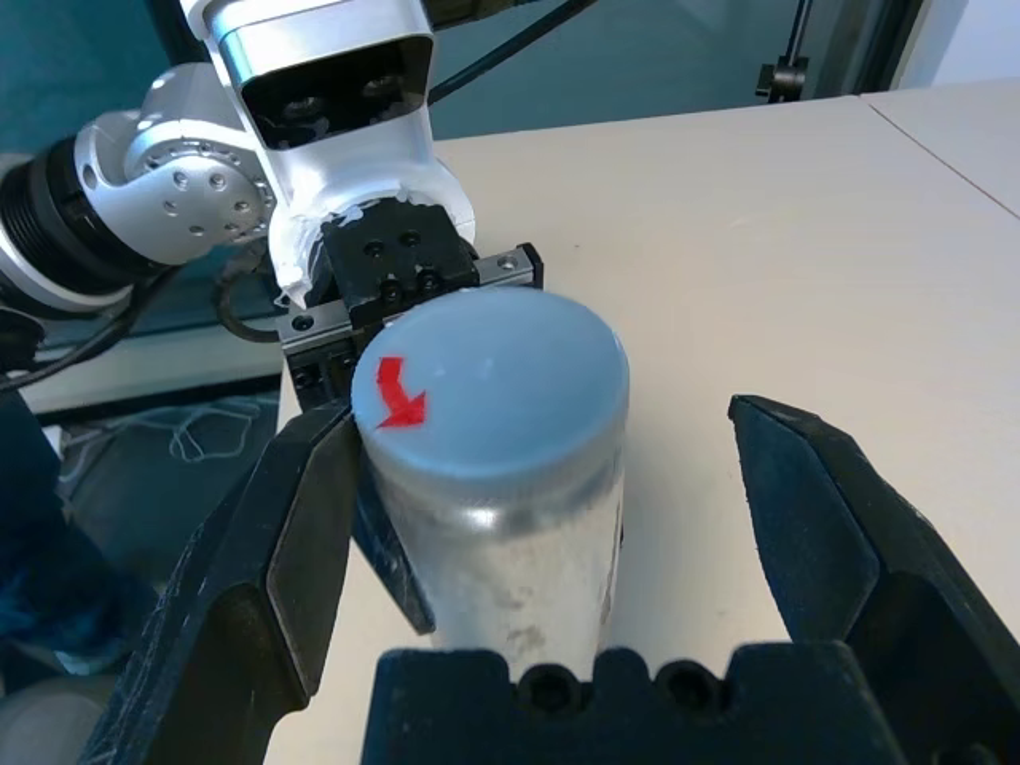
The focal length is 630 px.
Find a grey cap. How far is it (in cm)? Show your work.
Location: (518, 370)
Edges: (352, 404), (626, 386)
Apparent span = sqrt((626 - 352)**2 + (404 - 386)**2) = 275 px
Real span ~ 4.9 cm
Distance from the camera = focal length * real span / apparent span = 630 * 4.9 / 275 = 11.2 cm
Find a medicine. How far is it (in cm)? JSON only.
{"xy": [490, 394], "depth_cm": 11.3}
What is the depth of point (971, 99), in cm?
67.1
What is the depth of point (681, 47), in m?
1.308
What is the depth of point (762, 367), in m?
0.396
